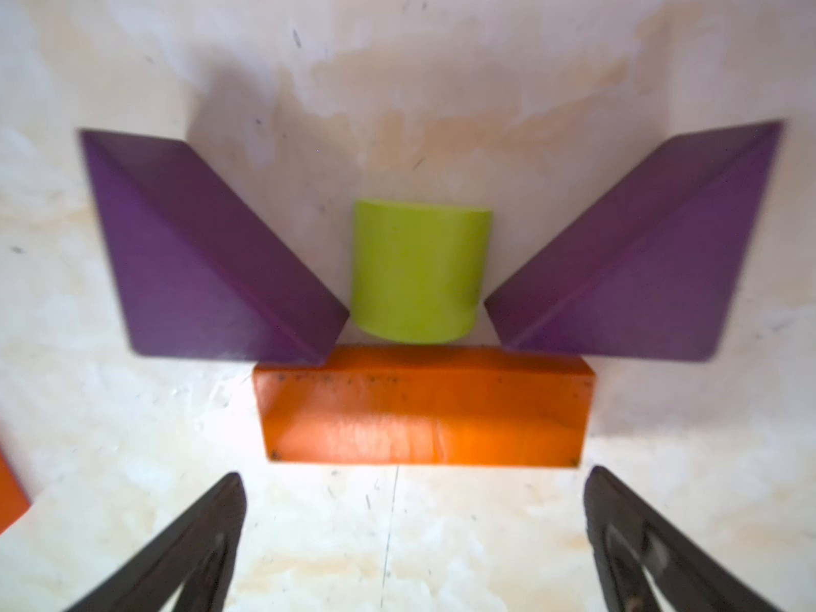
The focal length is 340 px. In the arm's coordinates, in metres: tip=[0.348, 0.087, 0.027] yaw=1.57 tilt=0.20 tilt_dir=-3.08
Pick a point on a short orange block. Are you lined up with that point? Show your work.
Short orange block: at (423, 408)
Spot straight below the gripper: (407, 447)
Gap right in the image ≈ 0.004 m
Gap up in the image ≈ 0.024 m
Image right, in the arm's axes = (cos(yaw), sin(yaw)) = (cos(1.57), sin(1.57)) = (0.001, 1.000)
Image up, in the arm's axes = (-sin(yaw), cos(yaw)) = (-1.000, 0.001)
Move = gap right × image right + gap up × image up = 0.004 × (0.001, 1.000) + 0.024 × (-1.000, 0.001) = (-0.024, 0.004) m
Goal = tip + move = (0.348, 0.087) + (-0.024, 0.004) = (0.324, 0.091) m
Length of the move = √((-0.024)² + 0.004²) = 0.024 m
Lined up (within 0.02 m)? 0.024 ≥ 0.02, so no
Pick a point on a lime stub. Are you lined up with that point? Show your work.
Lime stub: at (418, 270)
Spot straight below the gripper: (407, 447)
Gap right in the image ≈ 0.002 m
Gap up in the image ≈ 0.060 m
Image right, in the arm's axes = (cos(yaw), sin(yaw)) = (cos(1.57), sin(1.57)) = (0.001, 1.000)
Image up, in the arm's axes = (-sin(yaw), cos(yaw)) = (-1.000, 0.001)
Move = gap right × image right + gap up × image up = 0.002 × (0.001, 1.000) + 0.060 × (-1.000, 0.001) = (-0.060, 0.002) m
Goal = tip + move = (0.348, 0.087) + (-0.060, 0.002) = (0.288, 0.089) m
Length of the move = √((-0.060)² + 0.002²) = 0.060 m
Lined up (within 0.02 m)? 0.060 ≥ 0.02, so no
